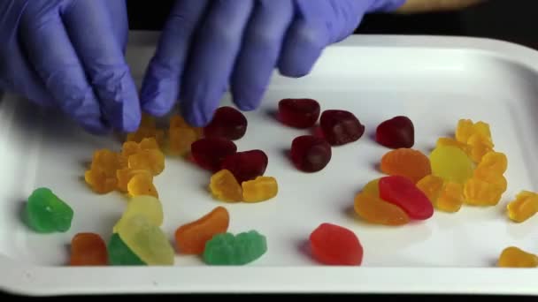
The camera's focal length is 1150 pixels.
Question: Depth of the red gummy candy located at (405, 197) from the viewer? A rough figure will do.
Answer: 52 cm, roughly.

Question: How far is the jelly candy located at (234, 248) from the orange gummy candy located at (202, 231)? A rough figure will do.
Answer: Roughly 2 cm.

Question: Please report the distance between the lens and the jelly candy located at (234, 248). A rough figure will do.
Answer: It's about 50 cm away.

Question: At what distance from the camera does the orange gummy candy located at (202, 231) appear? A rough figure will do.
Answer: Looks like 51 cm.

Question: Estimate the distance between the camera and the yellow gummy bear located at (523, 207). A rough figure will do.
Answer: Looks like 52 cm.

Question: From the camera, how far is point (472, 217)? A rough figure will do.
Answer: The camera is 53 cm from point (472, 217).

